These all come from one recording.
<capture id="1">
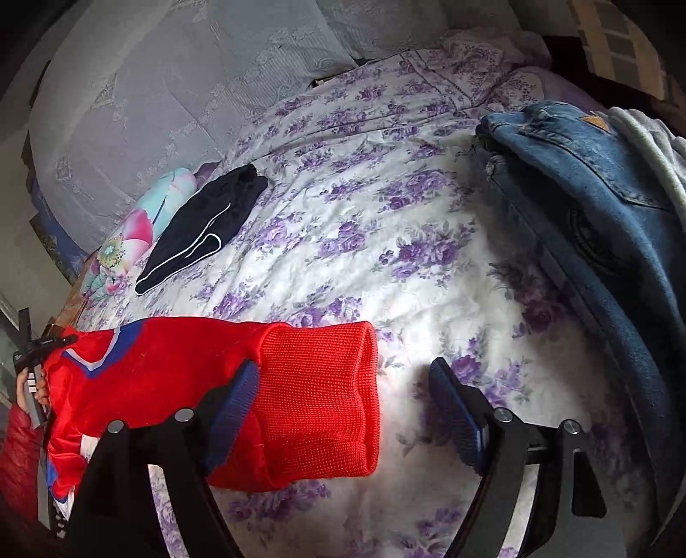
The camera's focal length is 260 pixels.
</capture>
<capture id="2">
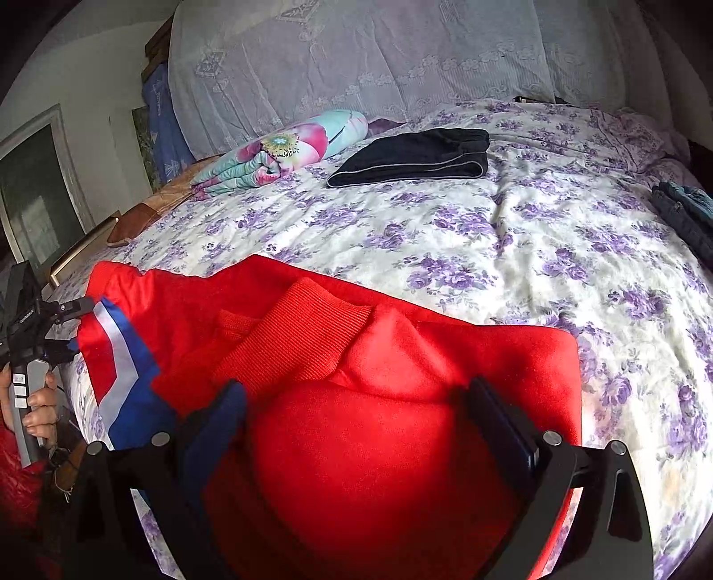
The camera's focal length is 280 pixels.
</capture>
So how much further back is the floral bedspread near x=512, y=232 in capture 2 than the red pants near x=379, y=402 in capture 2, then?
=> 11.6 centimeters
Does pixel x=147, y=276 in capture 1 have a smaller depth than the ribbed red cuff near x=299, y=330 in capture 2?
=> No
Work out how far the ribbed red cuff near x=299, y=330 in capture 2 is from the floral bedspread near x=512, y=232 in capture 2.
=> 20.6 centimeters
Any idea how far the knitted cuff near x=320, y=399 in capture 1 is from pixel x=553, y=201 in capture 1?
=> 14.6 centimeters
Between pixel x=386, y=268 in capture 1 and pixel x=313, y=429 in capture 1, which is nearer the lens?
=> Pixel x=313, y=429 in capture 1
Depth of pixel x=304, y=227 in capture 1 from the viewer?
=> 25.3 centimeters
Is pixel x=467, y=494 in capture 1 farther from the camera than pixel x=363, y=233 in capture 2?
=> No
